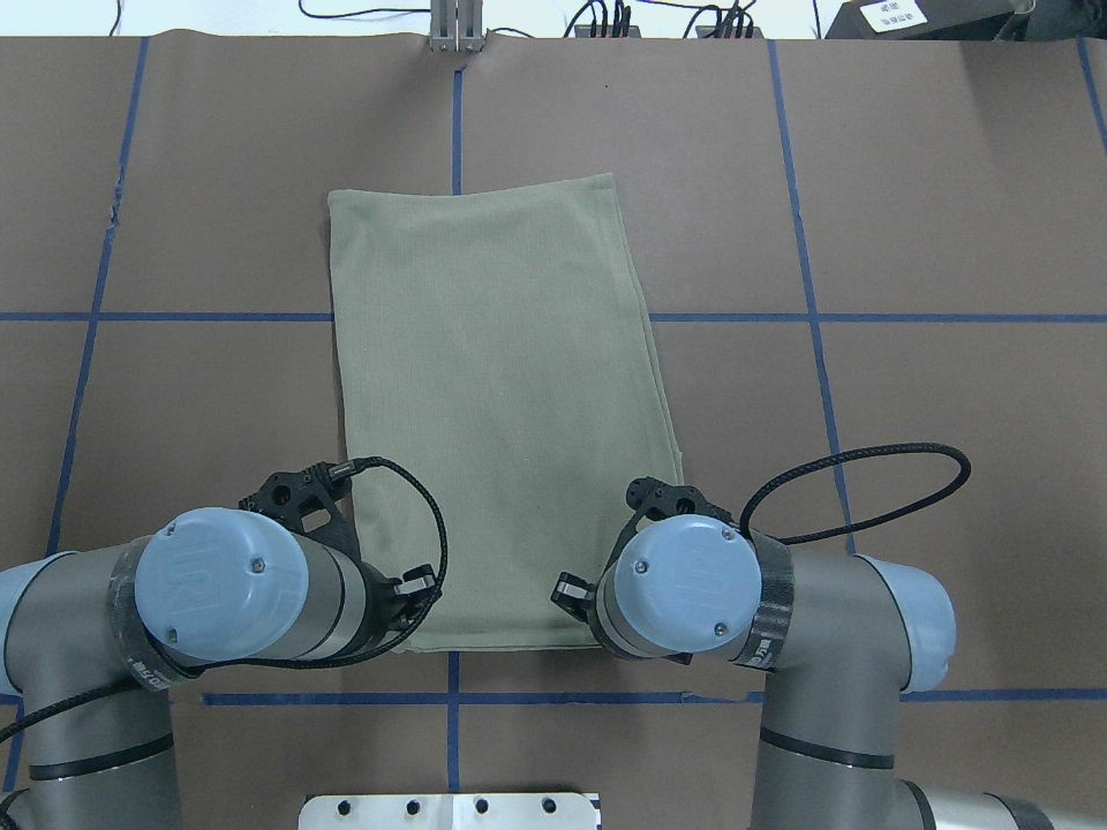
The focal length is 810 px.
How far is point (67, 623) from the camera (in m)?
0.434
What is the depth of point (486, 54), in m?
1.027
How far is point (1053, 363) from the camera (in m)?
0.888
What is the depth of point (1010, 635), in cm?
78.8
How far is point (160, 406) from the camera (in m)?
0.857
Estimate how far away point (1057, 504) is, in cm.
82.6
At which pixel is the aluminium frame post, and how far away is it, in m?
(456, 25), 0.991 m
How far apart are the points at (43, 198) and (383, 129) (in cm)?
40.7
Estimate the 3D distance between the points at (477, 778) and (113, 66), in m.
0.944
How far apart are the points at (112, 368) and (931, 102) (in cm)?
103.8
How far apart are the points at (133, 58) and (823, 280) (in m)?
0.893
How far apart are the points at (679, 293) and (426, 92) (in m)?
0.411
